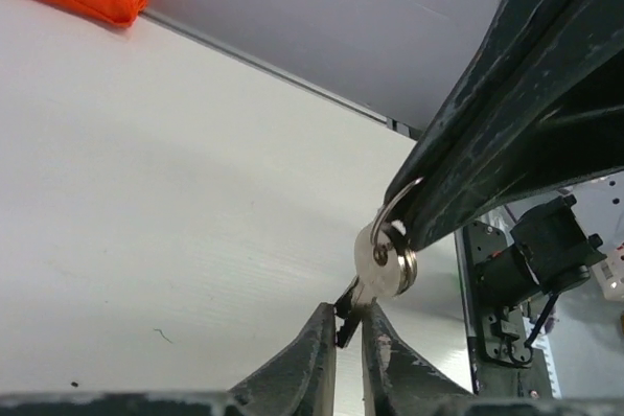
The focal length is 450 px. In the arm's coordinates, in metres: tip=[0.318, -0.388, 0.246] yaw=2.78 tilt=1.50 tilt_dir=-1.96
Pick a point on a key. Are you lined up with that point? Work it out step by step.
Key: pixel (385, 261)
Going straight down, the gripper lands at: (348, 308)
Error right in the image: about -0.009 m (as if seen from straight overhead; perspective puts the point's pixel right of the landing spot)
Error up in the image: about -0.010 m (as if seen from straight overhead; perspective puts the point's pixel above the landing spot)
Image right, in the arm's axes = (cos(yaw), sin(yaw)) = (cos(2.78), sin(2.78)) = (-0.935, 0.354)
Image up, in the arm's axes = (-sin(yaw), cos(yaw)) = (-0.354, -0.935)
Move = error right * image right + error up * image up = -0.009 * (-0.935, 0.354) + (-0.010) * (-0.354, -0.935) = (0.012, 0.006) m
Goal = tip + move = (0.318, -0.388) + (0.012, 0.006) = (0.330, -0.382) m
Distance to move = sqrt(0.012^2 + 0.006^2) = 0.013 m
Lined up (within 0.02 m)? 0.013 < 0.02, so yes
